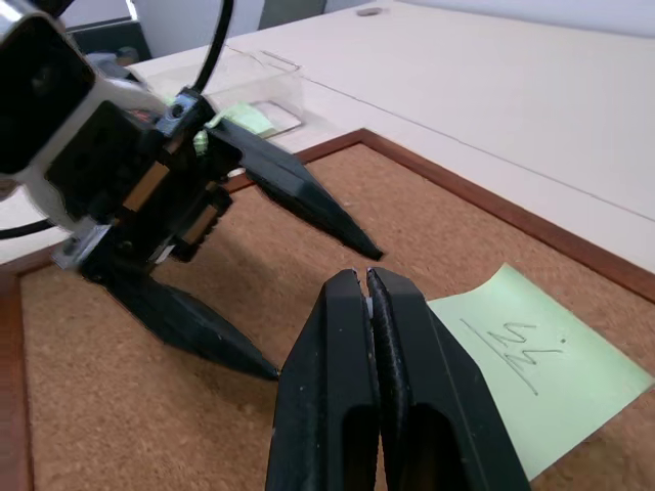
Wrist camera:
**Question:** Given the spot at pixel x=468, y=228 and the spot at pixel x=143, y=284, return the one farther from the camera. Reply in plain English.
**Answer:** Of the spot at pixel x=468, y=228 and the spot at pixel x=143, y=284, the more distant from the viewpoint is the spot at pixel x=468, y=228.

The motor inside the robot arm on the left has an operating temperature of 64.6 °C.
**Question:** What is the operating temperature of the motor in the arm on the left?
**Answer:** The motor's operating temperature is 64.6 °C.

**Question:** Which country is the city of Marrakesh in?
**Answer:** Morocco

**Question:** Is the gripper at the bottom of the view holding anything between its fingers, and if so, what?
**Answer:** Nothing, its fingers are closed

**Question:** Can you tell how far the green note at x=531, y=373 is from the camera? Reply in plain English.
**Answer:** The range from the camera to the green note at x=531, y=373 is 14.1 centimetres.

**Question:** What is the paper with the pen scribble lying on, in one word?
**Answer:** Corkboard

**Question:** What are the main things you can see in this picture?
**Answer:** Two black grippers, a framed corkboard, pale green notes, a clear box, a white table

**Question:** How far back from the lens is the spot at pixel x=594, y=448? Reply in plain English.
**Answer:** The spot at pixel x=594, y=448 appears at a camera distance of 13.7 centimetres.

**Question:** The spot at pixel x=95, y=397 is how far from the camera? Reply in plain English.
**Answer:** Relative to the camera, the spot at pixel x=95, y=397 sits at a depth of 16.8 centimetres.

